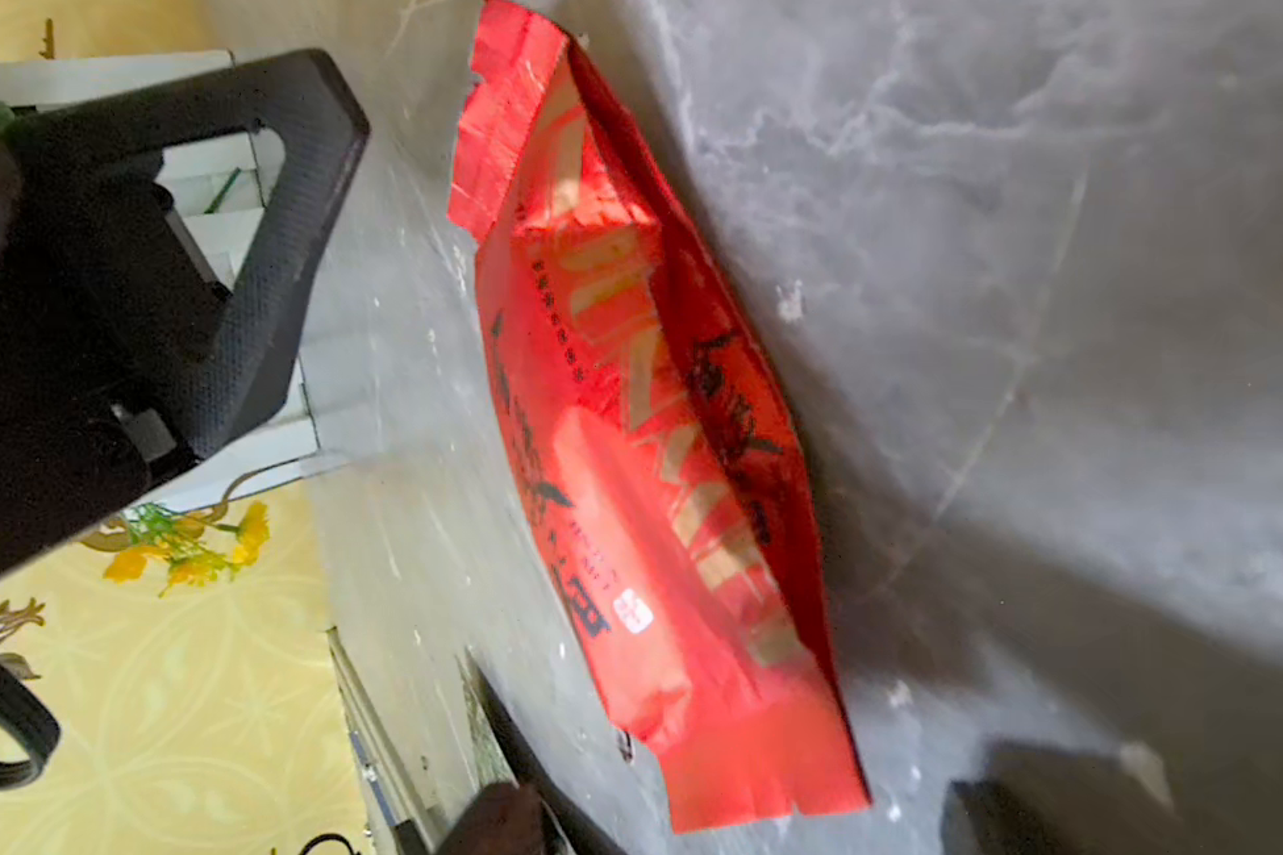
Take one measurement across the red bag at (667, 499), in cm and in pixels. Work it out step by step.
Real span ≈ 11.3 cm
Edges: (524, 9), (760, 818)
Span in pixels = √((760 - 524)² + (818 - 9)²) = 843 px
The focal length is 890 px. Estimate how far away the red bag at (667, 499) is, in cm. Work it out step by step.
Depth = focal length · real span / span in pixels = 890 · 11.3 / 843 = 11.9 cm
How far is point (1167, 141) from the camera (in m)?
0.066
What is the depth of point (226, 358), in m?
0.162
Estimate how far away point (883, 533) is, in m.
0.102
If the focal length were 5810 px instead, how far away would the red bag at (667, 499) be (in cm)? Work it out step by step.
Depth = focal length · real span / span in pixels = 5810 · 11.3 / 843 = 77.9 cm
